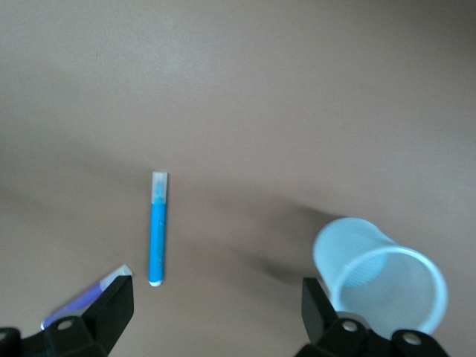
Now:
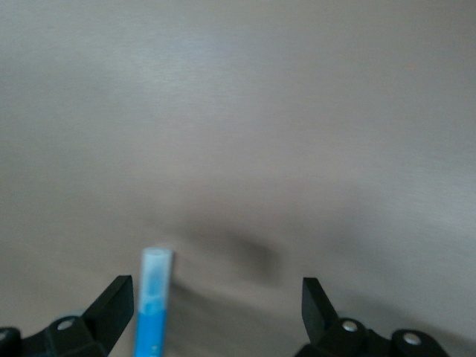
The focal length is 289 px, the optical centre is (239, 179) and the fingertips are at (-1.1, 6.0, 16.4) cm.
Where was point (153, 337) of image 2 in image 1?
[159, 217]
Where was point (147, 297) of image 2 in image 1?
[155, 195]
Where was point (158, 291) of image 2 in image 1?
[161, 193]
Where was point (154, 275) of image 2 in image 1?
[158, 184]
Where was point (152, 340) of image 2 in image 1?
[159, 218]
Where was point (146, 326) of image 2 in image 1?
[156, 211]
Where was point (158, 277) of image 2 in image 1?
[161, 185]
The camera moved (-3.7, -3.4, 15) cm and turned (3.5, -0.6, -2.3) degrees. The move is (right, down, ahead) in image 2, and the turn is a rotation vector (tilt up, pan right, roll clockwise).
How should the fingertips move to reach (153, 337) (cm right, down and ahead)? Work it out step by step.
Match in image 1: (159, 217)
Lens distortion: small
Corrected for the turn = (159, 217) rotated by (-3.5, 0.6, 2.3) degrees = (160, 232)
Shift in y = 232 - 337 = -105 px
Pixels from centre = 232 - 179 = 53 px
Depth = (focal length · move down - pixels from centre · move ahead) / shift = (289 · (-3.4) - 53 · 15) / (-105) = (-982.6 - 795) / (-105) = -1777.6 / (-105) = 16.9 cm
Right of the camera = (x - centre x) · depth / focal length = (153 - 239) · 16.9 / 289 = -5.0 cm
Down from the camera = (y - centre y) · depth / focal length = (337 - 179) · 16.9 / 289 = 9.2 cm
From the fingertips = (right, down, depth) - fingertips = (-5.0, 9.2, 16.9) - (-1.1, 6.0, 16.4) = (-3.9, 3.2, 0.5) cm
Is that point where the fingertips would close? no
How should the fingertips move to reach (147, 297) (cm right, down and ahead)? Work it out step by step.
Match in image 1: (155, 195)
Lens distortion: small
Corrected for the turn = (155, 195) rotated by (-3.5, 0.6, 2.3) degrees = (157, 209)
Shift in y = 209 - 297 = -88 px
Pixels from centre = 209 - 179 = 30 px
Depth = (focal length · move down - pixels from centre · move ahead) / shift = (289 · (-3.4) - 30 · 15) / (-88) = (-982.6 - 450) / (-88) = -1432.6 / (-88) = 16.3 cm
Right of the camera = (x - centre x) · depth / focal length = (147 - 239) · 16.3 / 289 = -5.2 cm
Down from the camera = (y - centre y) · depth / focal length = (297 - 179) · 16.3 / 289 = 6.7 cm
From the fingertips = (right, down, depth) - fingertips = (-5.2, 6.7, 16.3) - (-1.1, 6.0, 16.4) = (-4.1, 0.7, -0.1) cm
Is that point where the fingertips would close? maybe
